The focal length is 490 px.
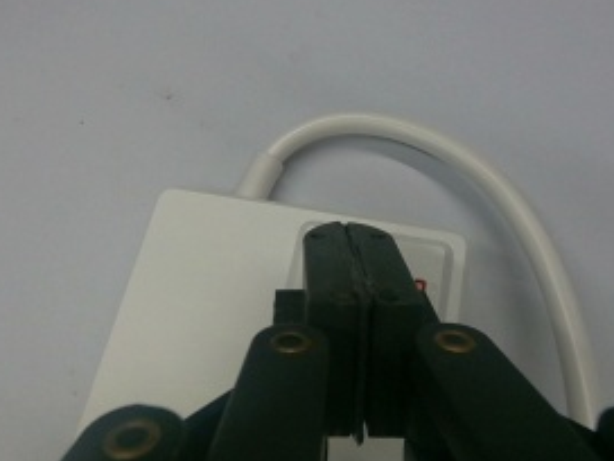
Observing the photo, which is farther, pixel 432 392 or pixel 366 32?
pixel 366 32

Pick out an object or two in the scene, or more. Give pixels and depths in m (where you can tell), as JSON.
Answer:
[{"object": "strip", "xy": [197, 279], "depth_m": 0.126}, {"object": "small red switch", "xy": [420, 283]}]

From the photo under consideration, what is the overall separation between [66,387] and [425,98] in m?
0.145

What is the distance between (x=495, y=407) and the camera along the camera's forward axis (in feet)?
0.194

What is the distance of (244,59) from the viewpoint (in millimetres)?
181

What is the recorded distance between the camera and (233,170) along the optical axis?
16.4 centimetres

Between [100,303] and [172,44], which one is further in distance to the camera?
[172,44]

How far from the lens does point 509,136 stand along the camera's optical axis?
0.155m

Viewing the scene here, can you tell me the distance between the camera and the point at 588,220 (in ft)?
0.469

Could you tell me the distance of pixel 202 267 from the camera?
0.127 metres

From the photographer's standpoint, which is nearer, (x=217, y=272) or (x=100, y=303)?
(x=217, y=272)

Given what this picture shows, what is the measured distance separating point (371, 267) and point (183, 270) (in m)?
0.060

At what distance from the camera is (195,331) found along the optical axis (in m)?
0.121

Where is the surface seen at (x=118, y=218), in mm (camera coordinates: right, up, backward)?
(-63, 4, -163)

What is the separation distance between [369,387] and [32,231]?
5.43 inches

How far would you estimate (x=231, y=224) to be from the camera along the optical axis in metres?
0.130

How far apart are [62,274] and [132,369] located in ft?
0.187

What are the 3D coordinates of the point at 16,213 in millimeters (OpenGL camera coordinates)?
(-101, 6, -170)
